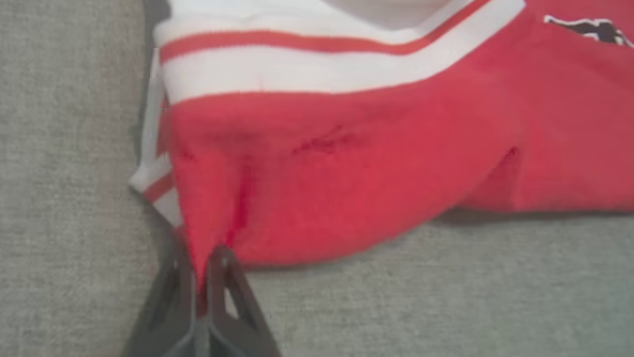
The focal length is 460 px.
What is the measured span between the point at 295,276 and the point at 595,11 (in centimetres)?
22.5

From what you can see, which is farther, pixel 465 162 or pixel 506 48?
pixel 506 48

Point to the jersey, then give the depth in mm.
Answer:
[361, 167], 122 mm

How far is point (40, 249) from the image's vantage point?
0.086 metres

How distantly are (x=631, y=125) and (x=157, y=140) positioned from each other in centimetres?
19.4

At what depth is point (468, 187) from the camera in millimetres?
136

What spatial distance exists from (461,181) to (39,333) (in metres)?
0.111

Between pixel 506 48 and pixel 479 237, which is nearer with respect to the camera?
pixel 479 237

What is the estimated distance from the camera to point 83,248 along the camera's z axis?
0.091 meters

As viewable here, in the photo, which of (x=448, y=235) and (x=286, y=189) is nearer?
(x=286, y=189)

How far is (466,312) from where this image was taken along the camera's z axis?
0.138 meters

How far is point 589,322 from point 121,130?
15.7 centimetres

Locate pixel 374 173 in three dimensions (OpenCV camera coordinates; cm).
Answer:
(1.4, -0.1, 12.3)

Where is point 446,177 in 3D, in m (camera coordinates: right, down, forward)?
(0.033, 0.000, 0.132)

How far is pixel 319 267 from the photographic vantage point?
12.0cm

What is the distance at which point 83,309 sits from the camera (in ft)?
0.279

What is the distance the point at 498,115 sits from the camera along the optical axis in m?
0.147

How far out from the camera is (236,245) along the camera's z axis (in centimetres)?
10.3
